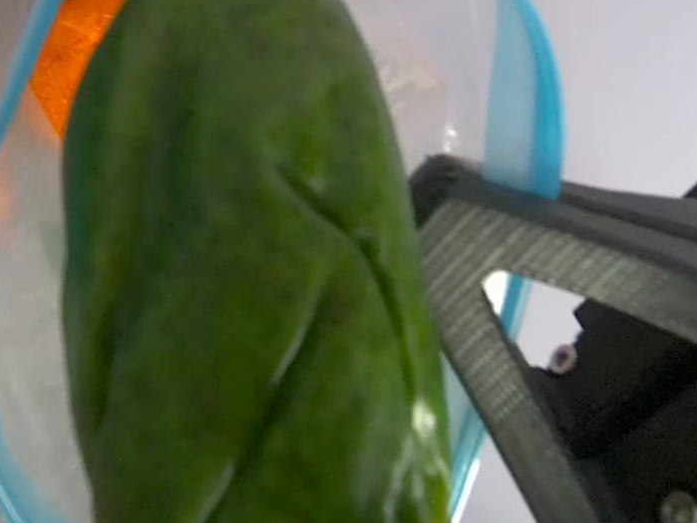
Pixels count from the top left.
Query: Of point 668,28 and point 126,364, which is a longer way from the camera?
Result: My answer is point 668,28.
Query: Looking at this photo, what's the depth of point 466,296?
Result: 10.8 centimeters.
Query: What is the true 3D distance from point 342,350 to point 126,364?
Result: 2.0 centimeters or so.
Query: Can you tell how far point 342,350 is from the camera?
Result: Close to 6.4 centimeters.
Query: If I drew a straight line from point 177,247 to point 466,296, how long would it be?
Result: Approximately 5.7 centimeters.
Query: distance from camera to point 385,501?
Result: Looks like 6.7 centimeters.
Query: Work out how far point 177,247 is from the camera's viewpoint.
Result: Around 6.2 centimeters.
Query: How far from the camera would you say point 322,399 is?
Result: Its depth is about 6.4 centimeters.
